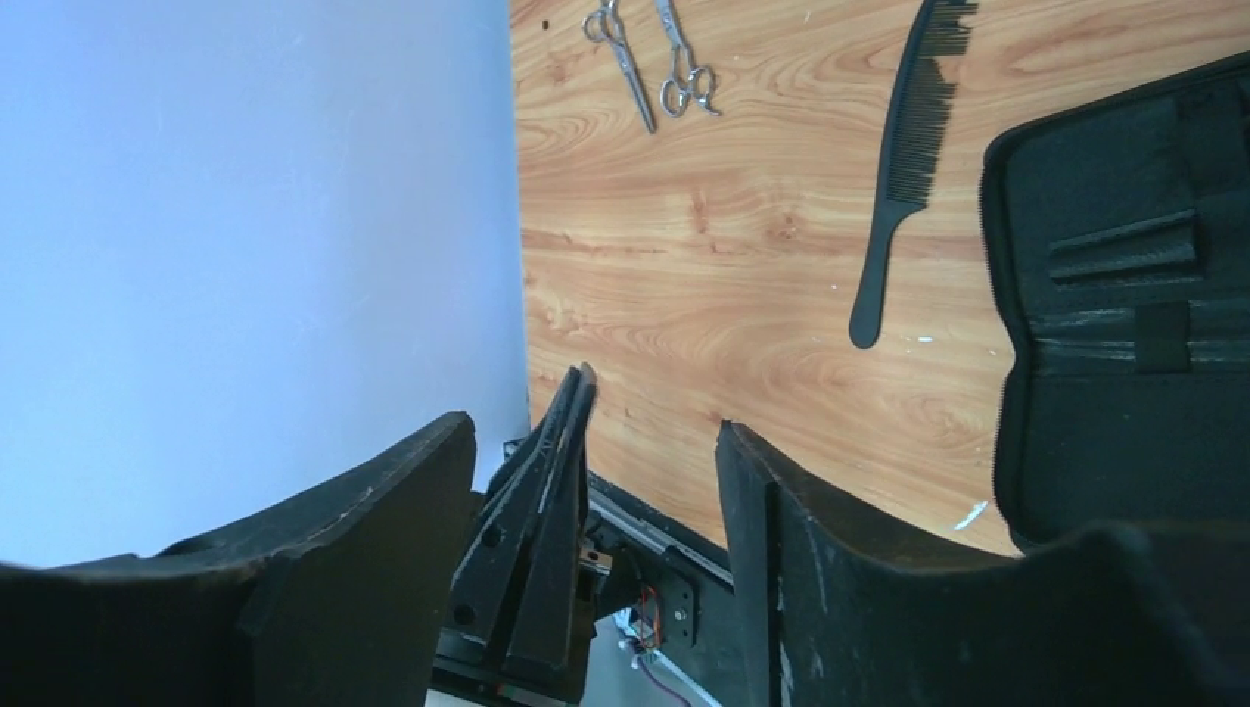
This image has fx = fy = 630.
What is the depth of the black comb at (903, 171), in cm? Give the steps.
Real span ≈ 3.1 cm
Opposite edges: (878, 165), (931, 178)
Span in the image = √((931 - 878)² + (178 - 165)²) = 55 px
Depth = focal length · real span / span in the image = 630 · 3.1 / 55 = 35.5 cm
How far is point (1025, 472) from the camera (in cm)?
30.7
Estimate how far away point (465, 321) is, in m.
0.838
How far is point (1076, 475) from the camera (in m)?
0.290
